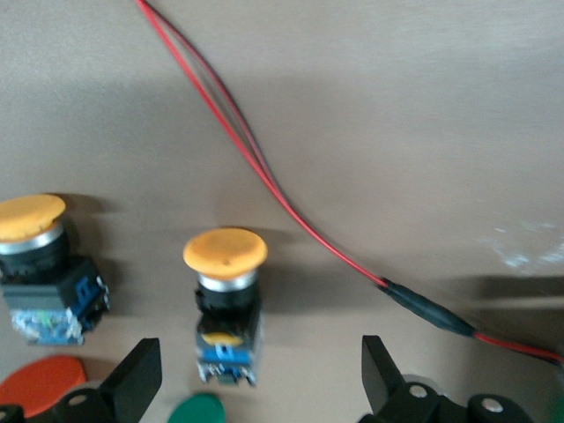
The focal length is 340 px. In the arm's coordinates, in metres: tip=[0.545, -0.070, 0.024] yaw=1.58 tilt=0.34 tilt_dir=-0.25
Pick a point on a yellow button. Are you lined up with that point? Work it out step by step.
Yellow button: at (226, 253)
Spot straight below the gripper: (271, 298)
Offset right in the image ~ -0.018 m
Offset up in the image ~ 0.042 m
Image right, in the arm's axes = (cos(yaw), sin(yaw)) = (cos(1.58), sin(1.58)) = (-0.009, 1.000)
Image up, in the arm's axes = (-sin(yaw), cos(yaw)) = (-1.000, -0.009)
Move = offset right * image right + offset up * image up = -0.018 * (-0.009, 1.000) + 0.042 * (-1.000, -0.009) = (-0.042, -0.018) m
Goal = tip + move = (0.545, -0.070) + (-0.042, -0.018) = (0.503, -0.088) m
Distance to move = sqrt((-0.042)**2 + (-0.018)**2) = 0.046 m
Lined up (within 0.02 m)? 0.046 >= 0.02, so no
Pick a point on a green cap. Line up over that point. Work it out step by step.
Green cap: at (203, 407)
Spot straight below the gripper: (271, 298)
Offset right in the image ~ -0.048 m
Offset up in the image ~ -0.082 m
Image right, in the arm's axes = (cos(yaw), sin(yaw)) = (cos(1.58), sin(1.58)) = (-0.009, 1.000)
Image up, in the arm's axes = (-sin(yaw), cos(yaw)) = (-1.000, -0.009)
Move = offset right * image right + offset up * image up = -0.048 * (-0.009, 1.000) + (-0.082) * (-1.000, -0.009) = (0.082, -0.047) m
Goal = tip + move = (0.545, -0.070) + (0.082, -0.047) = (0.627, -0.117) m
Distance to move = sqrt(0.082**2 + (-0.047)**2) = 0.095 m
Lined up already (within 0.02 m)? 0.095 >= 0.02, so no
